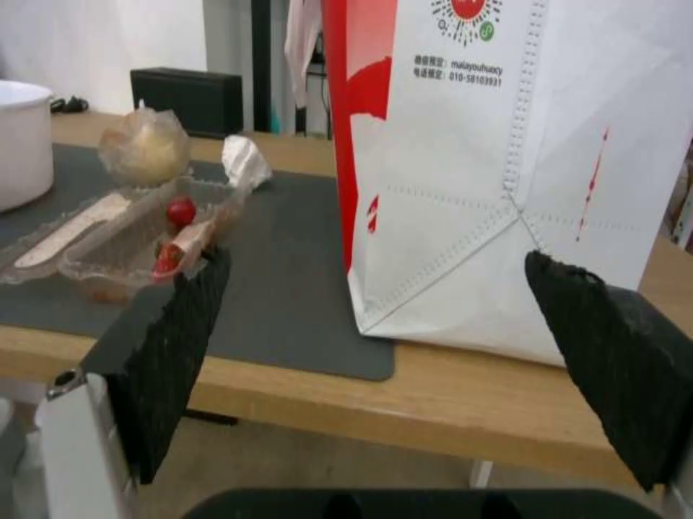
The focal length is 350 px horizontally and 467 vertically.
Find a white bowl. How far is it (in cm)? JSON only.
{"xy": [25, 109], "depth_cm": 40.3}
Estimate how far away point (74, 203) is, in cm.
43.9
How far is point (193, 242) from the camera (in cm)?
35.6
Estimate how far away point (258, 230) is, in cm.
42.3
